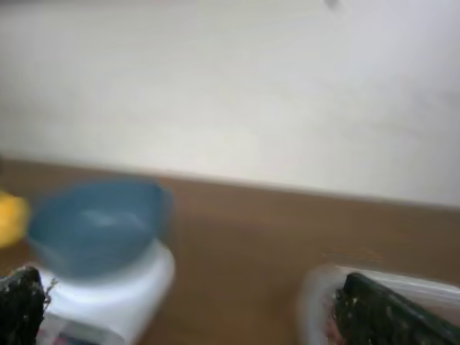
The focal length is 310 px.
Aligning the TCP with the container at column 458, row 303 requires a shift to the right.
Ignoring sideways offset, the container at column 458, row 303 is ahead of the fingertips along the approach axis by 182 mm.
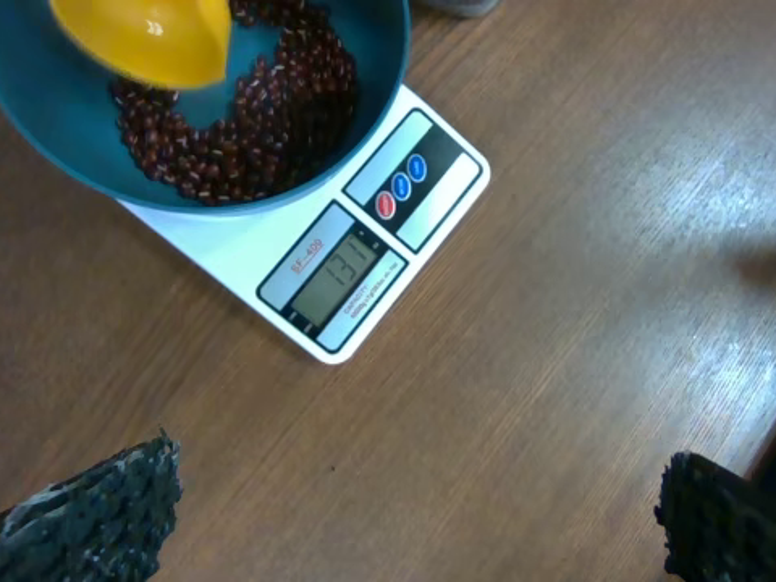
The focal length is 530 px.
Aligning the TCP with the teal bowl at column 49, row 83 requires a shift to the left.
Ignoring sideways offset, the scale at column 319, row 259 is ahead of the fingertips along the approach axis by 196 mm.
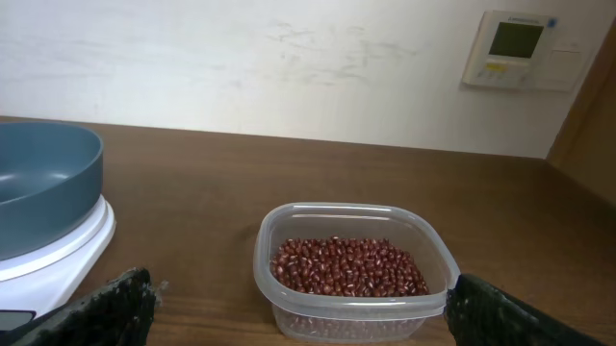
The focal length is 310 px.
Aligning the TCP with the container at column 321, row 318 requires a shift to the right.
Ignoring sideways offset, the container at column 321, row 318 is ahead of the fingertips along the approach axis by 93 mm.
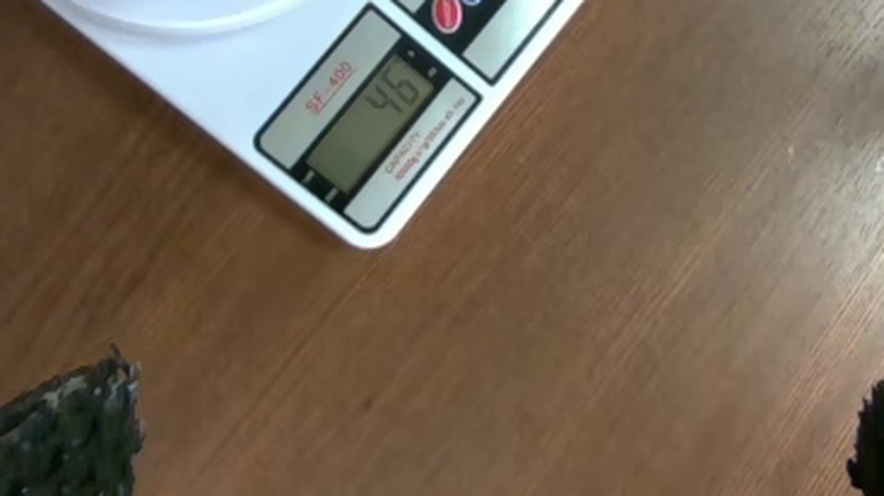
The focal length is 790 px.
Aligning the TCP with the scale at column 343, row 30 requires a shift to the left.
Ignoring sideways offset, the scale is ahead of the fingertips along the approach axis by 207 mm.
